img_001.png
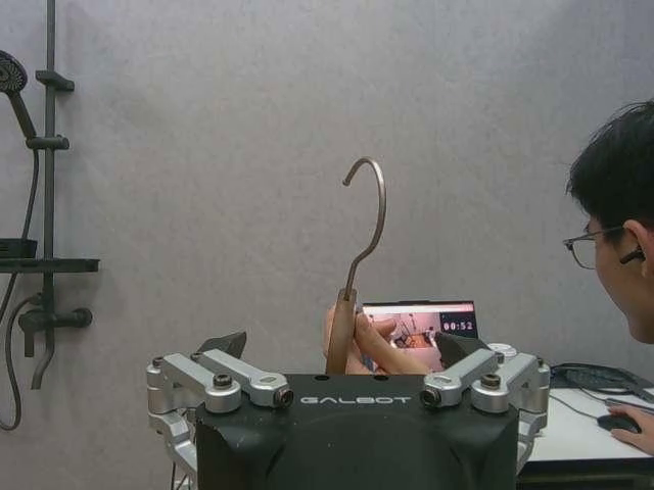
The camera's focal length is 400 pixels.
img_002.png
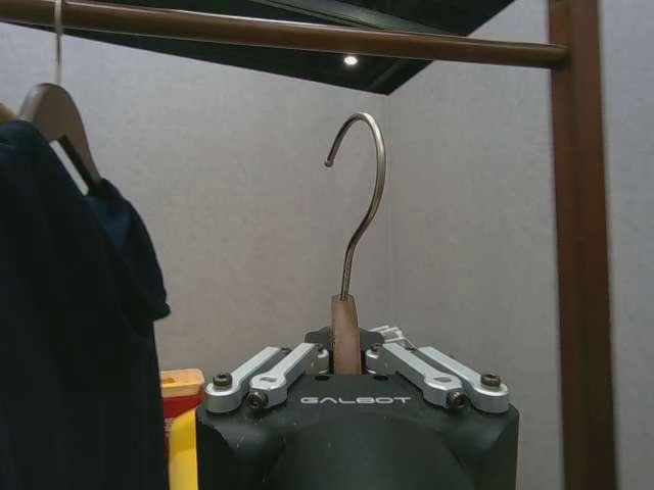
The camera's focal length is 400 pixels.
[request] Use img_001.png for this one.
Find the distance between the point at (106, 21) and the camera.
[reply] 1.24 m.
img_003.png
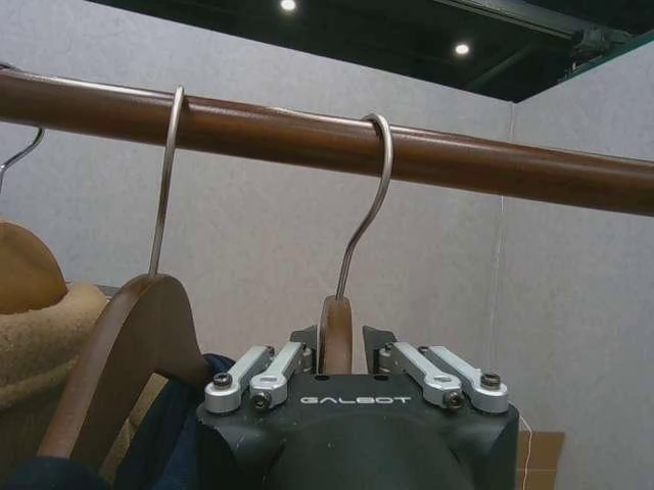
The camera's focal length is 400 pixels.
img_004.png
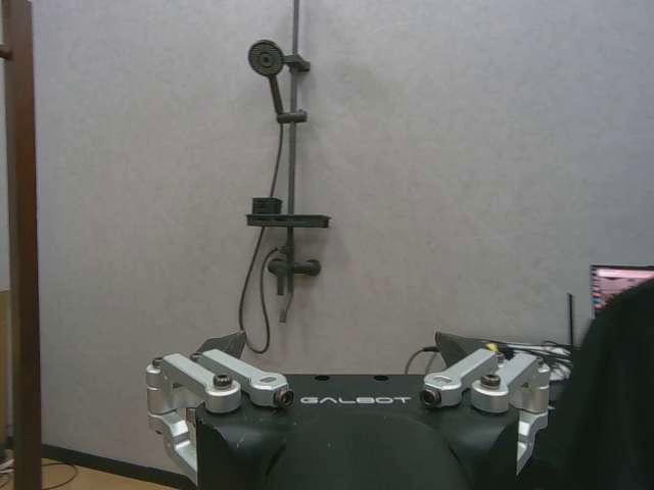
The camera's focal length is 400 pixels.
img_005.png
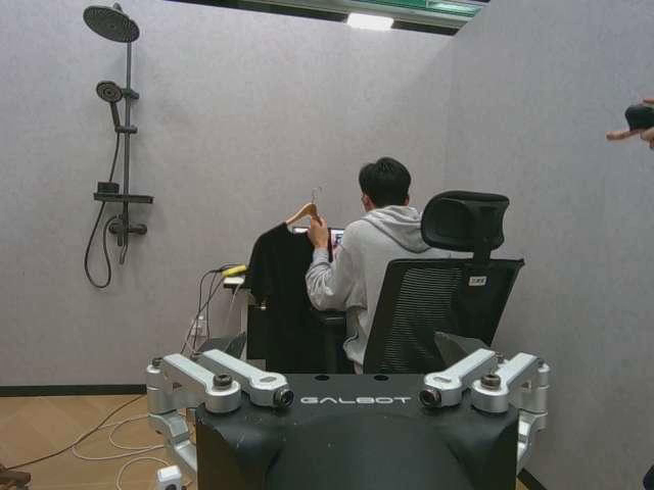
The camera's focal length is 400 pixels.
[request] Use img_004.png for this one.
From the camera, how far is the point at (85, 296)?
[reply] 1.75 m.
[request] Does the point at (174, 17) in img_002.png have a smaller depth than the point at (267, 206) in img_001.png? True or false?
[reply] True.
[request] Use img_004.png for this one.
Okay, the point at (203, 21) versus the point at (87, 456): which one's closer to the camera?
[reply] The point at (203, 21).
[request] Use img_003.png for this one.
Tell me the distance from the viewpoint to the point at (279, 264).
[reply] 1.37 m.
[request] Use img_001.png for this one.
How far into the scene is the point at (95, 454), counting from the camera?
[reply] 1.22 m.
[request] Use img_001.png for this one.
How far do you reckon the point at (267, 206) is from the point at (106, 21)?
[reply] 0.76 m.
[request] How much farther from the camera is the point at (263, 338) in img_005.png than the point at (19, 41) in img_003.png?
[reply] 1.00 m.
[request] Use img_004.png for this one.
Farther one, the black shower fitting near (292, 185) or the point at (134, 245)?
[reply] The point at (134, 245).
